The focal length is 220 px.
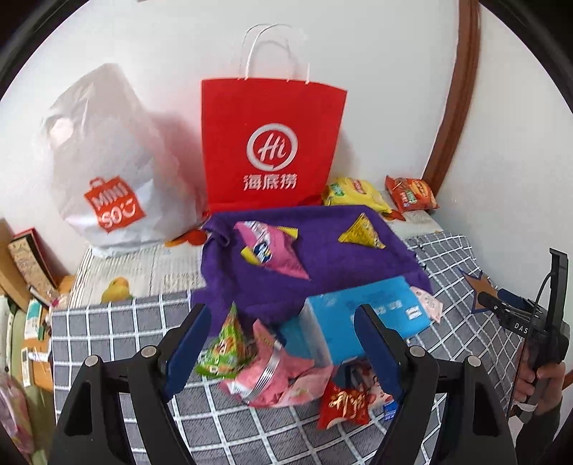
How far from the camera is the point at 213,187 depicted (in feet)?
1.18

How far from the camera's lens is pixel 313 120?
31.0 centimetres

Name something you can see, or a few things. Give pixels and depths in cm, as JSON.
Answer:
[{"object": "purple towel", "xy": [322, 258], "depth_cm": 37.3}, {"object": "blue tissue pack", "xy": [335, 323], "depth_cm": 22.3}, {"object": "yellow packet", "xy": [362, 233], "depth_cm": 38.4}, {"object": "pink packet", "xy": [275, 250], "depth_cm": 29.7}, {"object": "white plastic bag", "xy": [107, 161], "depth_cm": 20.7}, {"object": "red paper bag", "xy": [271, 142], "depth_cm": 32.8}]

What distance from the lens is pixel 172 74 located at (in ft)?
0.86

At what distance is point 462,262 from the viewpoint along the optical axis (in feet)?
1.34

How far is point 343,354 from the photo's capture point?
7.87 inches

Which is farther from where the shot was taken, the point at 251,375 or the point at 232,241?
the point at 232,241

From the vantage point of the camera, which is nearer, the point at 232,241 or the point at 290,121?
the point at 290,121

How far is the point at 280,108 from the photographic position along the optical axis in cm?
28.7

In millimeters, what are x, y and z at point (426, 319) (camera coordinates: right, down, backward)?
(188, 93, -234)

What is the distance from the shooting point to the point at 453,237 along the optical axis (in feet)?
1.57

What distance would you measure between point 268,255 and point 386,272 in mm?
213

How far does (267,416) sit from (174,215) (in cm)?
32.9

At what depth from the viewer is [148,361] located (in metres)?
0.06

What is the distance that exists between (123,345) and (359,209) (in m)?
0.49

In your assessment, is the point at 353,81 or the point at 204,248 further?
the point at 353,81

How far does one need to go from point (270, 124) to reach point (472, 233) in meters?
0.66

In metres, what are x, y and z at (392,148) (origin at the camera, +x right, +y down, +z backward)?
(0.311, -0.284, -0.522)
